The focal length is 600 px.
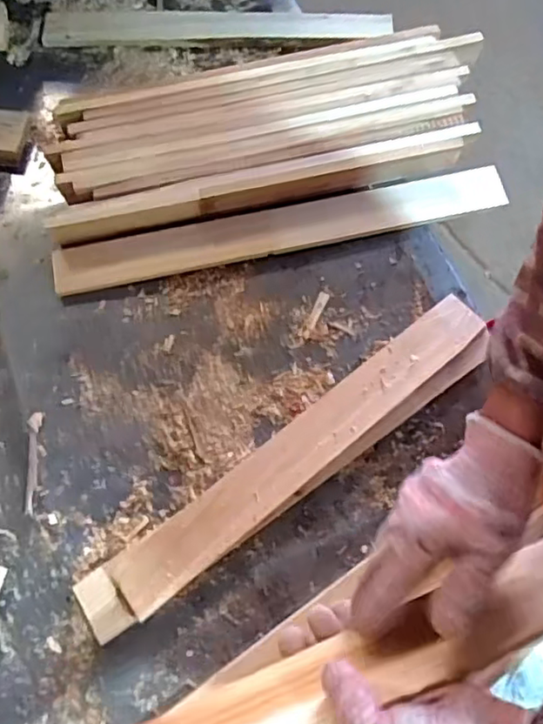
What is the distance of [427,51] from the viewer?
715mm

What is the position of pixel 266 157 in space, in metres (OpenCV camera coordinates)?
(-0.005, -0.241, 0.685)

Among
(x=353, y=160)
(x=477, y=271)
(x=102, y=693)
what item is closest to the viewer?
(x=102, y=693)

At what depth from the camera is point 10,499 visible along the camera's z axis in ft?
2.13

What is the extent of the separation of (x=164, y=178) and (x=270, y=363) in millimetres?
248

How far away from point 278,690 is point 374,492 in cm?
22.6

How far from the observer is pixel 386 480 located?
0.64 meters

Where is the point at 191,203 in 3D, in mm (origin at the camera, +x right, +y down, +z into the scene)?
(-93, -186, 684)

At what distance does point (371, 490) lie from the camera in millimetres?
640

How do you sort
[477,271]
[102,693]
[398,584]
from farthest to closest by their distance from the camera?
1. [477,271]
2. [102,693]
3. [398,584]

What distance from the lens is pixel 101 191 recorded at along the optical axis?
689 millimetres

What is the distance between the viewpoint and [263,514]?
24.06 inches

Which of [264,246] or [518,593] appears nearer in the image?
[518,593]

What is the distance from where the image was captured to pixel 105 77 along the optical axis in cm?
79.7

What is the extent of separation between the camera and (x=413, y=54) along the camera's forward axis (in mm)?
713

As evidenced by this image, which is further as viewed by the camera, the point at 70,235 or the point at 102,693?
the point at 70,235

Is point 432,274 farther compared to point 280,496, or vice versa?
point 432,274

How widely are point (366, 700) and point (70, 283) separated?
0.51 meters

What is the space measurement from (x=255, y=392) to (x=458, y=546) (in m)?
0.30

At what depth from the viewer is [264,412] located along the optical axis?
0.67 m

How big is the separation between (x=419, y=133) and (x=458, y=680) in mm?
547

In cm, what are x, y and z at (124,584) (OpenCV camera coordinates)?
(-13.8, 20.6, 59.9)

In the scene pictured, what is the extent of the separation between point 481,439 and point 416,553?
95mm
